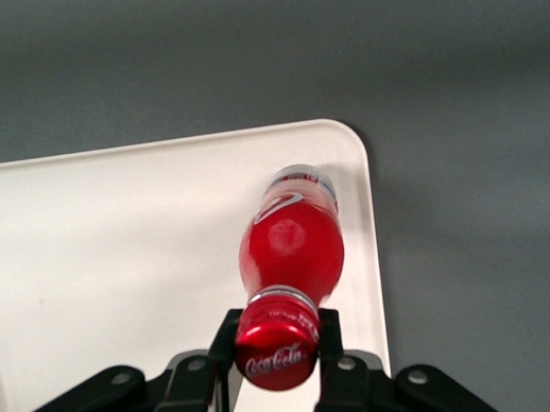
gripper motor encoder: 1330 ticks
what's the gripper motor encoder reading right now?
it's reading 1330 ticks.
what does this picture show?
it shows a black gripper at a red coca-cola bottle on a pale tray over a grey surface.
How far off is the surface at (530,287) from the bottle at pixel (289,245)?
It's about 25.9cm.
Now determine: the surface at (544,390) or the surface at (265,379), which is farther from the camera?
It would be the surface at (544,390).
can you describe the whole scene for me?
a red coca-cola bottle is lying on a cream-white tray with a rounded corner, with its cap end between the black jaws of a gripper. the tray sits on a plain dark grey surface, and nothing else is around it.
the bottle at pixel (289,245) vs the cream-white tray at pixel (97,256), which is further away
It would be the cream-white tray.
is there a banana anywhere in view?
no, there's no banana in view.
